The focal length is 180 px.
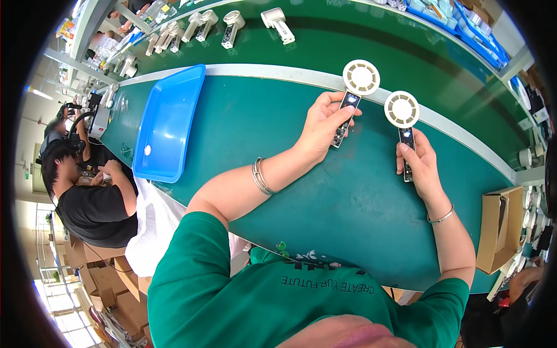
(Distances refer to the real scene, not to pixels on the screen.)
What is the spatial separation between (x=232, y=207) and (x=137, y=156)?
428 millimetres

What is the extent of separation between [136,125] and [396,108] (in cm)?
81.7

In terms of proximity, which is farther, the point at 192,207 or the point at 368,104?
the point at 368,104

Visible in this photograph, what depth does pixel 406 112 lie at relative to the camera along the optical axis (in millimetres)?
216

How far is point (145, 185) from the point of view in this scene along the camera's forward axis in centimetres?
47.3

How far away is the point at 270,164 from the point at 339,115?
5.33 inches

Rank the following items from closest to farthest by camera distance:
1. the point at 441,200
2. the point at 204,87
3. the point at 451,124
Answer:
the point at 441,200 < the point at 451,124 < the point at 204,87

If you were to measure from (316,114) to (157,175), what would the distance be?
454 mm

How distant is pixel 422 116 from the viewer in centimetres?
27.8

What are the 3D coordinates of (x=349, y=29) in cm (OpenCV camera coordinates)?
(55.6, -132.7, 113.8)

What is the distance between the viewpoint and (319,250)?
12.31 inches

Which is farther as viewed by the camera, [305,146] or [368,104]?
[368,104]

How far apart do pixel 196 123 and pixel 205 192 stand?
0.216 metres

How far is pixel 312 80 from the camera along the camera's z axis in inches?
13.41

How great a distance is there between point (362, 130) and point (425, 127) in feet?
0.479

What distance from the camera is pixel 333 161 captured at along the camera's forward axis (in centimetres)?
32.4

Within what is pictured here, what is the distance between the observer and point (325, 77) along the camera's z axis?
338 mm

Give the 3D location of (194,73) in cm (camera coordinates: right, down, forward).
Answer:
(-26.5, -28.7, 38.7)

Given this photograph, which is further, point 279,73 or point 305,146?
point 279,73

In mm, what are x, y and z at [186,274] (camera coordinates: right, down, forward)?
(-111, 108, 150)

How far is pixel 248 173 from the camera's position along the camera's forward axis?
298mm

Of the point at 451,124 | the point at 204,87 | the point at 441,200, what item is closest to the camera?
the point at 441,200

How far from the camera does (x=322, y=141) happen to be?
261 mm
